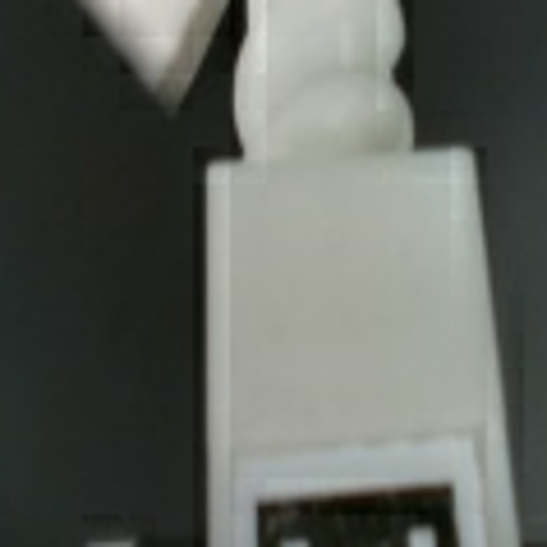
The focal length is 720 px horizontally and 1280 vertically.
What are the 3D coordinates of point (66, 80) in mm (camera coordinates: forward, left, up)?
(163, 46, 24)

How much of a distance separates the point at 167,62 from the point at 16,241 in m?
0.048

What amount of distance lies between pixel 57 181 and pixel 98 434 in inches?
1.28

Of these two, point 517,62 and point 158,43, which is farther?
point 517,62

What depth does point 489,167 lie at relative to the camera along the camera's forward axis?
0.165 metres

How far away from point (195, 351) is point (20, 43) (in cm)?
5.5

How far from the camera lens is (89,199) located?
16.3 cm

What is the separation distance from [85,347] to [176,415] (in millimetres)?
22

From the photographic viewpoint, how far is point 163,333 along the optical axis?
0.533 feet

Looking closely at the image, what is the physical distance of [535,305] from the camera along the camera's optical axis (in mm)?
165

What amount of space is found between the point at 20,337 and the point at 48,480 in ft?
0.060

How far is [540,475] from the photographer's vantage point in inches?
6.46

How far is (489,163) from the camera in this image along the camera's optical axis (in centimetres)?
16.5

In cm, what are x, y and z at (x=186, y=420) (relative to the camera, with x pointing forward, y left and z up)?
(16.2, 1.9, -1.8)

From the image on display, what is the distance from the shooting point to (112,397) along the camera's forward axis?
162 millimetres

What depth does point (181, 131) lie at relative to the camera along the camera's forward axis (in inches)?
6.44

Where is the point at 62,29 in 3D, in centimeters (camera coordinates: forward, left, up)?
(16.4, 4.7, 3.1)

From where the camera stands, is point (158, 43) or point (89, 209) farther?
point (89, 209)

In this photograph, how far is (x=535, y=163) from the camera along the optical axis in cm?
16.5

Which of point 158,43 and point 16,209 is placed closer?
point 158,43

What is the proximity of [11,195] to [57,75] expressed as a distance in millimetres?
18
